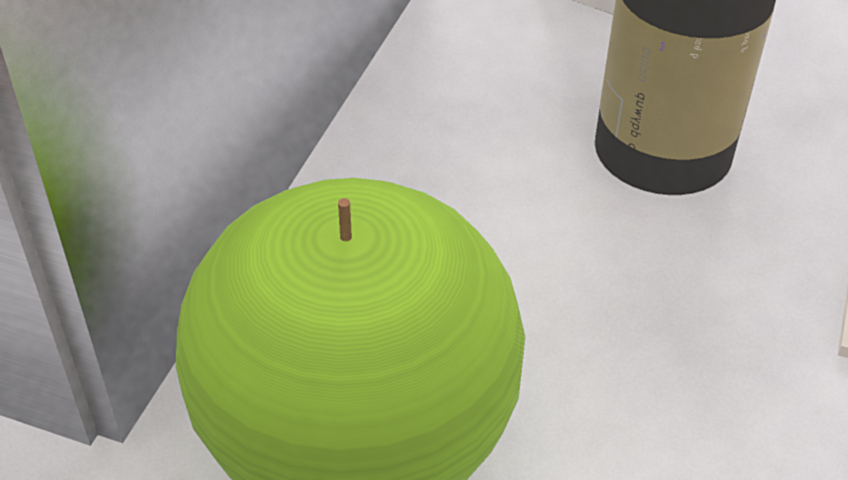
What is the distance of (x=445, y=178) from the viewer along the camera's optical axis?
0.36 meters

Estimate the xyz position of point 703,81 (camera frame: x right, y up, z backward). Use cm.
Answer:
(7.8, 4.4, -32.9)

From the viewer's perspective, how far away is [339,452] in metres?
0.24

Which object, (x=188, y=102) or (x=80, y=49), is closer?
(x=80, y=49)

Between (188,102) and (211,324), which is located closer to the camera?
(211,324)

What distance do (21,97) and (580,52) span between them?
0.23 meters

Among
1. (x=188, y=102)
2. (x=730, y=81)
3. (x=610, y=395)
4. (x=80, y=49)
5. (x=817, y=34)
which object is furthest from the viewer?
(x=817, y=34)

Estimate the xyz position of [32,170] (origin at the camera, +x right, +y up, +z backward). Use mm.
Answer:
(-76, 14, -230)

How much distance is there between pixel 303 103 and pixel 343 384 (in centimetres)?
14.2

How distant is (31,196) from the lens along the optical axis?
0.24 meters

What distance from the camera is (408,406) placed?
0.774 ft

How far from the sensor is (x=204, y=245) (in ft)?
1.03

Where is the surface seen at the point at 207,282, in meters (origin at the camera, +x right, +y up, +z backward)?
(-0.046, -0.009, -0.252)

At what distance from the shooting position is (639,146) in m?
0.35

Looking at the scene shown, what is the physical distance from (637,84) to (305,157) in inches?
4.13

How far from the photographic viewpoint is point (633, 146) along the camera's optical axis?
0.35 meters

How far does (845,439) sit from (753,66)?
0.351 ft

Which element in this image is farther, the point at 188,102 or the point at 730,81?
the point at 730,81

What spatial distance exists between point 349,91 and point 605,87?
0.09 m

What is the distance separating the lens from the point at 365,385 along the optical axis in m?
0.23

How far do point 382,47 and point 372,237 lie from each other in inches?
7.04

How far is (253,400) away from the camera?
23.7cm

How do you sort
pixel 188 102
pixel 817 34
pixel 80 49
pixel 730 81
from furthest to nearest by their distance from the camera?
1. pixel 817 34
2. pixel 730 81
3. pixel 188 102
4. pixel 80 49
